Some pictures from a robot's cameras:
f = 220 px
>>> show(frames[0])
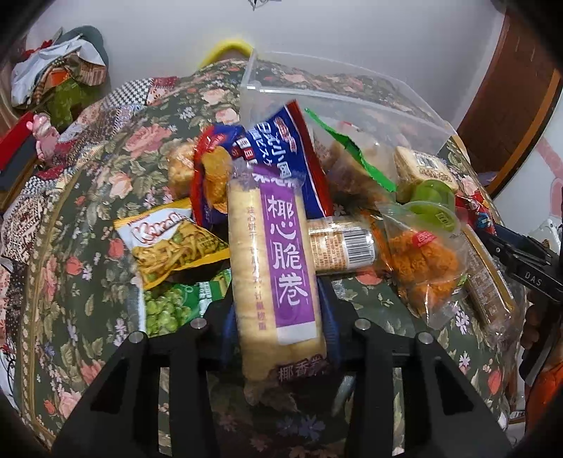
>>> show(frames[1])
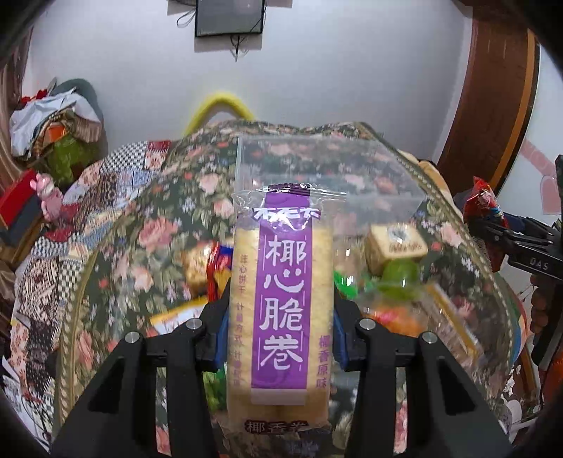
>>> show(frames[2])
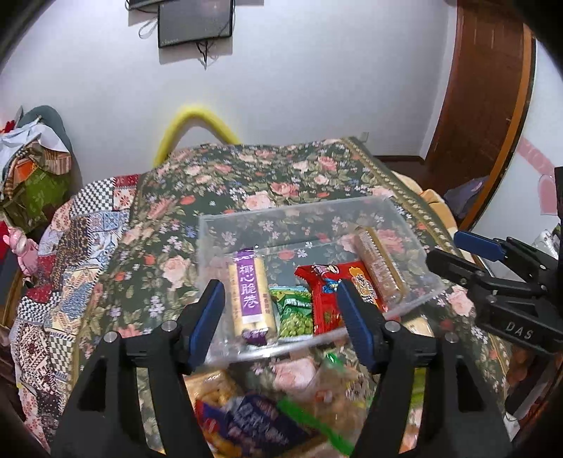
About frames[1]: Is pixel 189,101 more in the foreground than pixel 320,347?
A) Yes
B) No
B) No
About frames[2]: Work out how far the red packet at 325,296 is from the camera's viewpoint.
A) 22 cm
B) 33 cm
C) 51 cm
A) 22 cm
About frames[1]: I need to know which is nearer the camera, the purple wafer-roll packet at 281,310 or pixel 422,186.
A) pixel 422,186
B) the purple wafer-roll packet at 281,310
B) the purple wafer-roll packet at 281,310
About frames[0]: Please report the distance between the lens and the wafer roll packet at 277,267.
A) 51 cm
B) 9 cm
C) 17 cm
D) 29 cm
B) 9 cm
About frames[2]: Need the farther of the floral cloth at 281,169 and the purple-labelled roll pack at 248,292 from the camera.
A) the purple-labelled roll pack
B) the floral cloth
B) the floral cloth
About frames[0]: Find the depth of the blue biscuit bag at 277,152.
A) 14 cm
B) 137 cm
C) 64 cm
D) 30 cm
A) 14 cm
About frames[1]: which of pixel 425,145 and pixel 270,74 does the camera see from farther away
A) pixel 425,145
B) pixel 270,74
A) pixel 425,145
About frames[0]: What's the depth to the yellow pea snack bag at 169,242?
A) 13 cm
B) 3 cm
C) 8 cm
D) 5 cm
A) 13 cm
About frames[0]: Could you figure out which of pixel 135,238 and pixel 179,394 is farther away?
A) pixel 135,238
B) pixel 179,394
A) pixel 135,238
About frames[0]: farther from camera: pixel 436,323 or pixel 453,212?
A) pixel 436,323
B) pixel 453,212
B) pixel 453,212
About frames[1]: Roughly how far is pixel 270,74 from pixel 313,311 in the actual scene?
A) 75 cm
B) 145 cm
B) 145 cm
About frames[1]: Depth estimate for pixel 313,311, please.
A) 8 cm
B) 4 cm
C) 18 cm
A) 8 cm
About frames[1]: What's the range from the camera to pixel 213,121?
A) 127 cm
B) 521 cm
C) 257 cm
A) 127 cm
